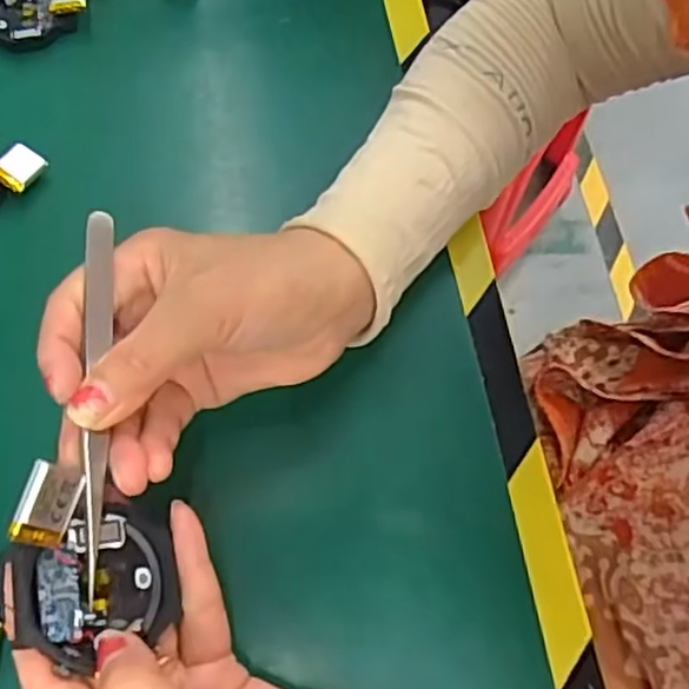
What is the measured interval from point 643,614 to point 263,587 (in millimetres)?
215

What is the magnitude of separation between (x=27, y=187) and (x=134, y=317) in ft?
0.462

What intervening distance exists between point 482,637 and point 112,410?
0.575 feet

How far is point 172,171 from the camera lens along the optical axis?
0.383 metres

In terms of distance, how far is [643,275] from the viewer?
55.6 centimetres

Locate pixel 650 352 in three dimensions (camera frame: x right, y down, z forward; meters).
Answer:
(0.172, 0.002, 0.477)

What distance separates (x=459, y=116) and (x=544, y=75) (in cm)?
4.7

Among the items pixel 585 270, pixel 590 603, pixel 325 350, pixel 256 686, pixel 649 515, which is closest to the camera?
pixel 256 686

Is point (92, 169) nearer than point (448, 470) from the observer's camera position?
No

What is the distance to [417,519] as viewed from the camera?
1.087 feet

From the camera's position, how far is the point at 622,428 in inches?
19.18

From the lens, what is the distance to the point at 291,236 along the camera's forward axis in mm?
278

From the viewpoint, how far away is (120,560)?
24.7cm

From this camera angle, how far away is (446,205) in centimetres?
32.0

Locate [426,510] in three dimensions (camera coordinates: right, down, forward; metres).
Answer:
(0.031, 0.067, 0.333)

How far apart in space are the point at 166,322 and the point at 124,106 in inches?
8.04

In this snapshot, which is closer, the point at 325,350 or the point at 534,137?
the point at 325,350

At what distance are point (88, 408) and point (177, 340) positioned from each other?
0.035 m

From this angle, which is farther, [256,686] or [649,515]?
[649,515]

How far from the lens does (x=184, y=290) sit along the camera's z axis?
0.249 meters

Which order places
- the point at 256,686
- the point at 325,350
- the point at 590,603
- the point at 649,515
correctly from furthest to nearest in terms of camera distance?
the point at 590,603, the point at 649,515, the point at 325,350, the point at 256,686

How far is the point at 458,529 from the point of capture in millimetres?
332

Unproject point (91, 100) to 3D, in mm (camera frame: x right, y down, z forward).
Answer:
(-140, -135, 389)
